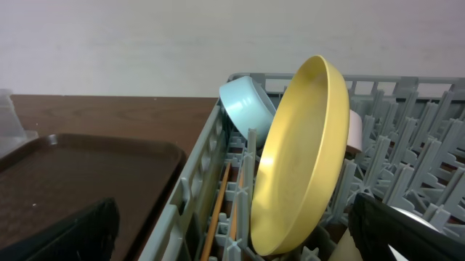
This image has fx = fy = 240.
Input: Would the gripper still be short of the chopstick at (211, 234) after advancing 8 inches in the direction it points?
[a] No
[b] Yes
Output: [a] No
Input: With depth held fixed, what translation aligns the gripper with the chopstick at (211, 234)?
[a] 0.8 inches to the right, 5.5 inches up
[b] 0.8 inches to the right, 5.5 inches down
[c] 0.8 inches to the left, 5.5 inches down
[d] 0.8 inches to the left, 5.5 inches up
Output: [c] 0.8 inches to the left, 5.5 inches down
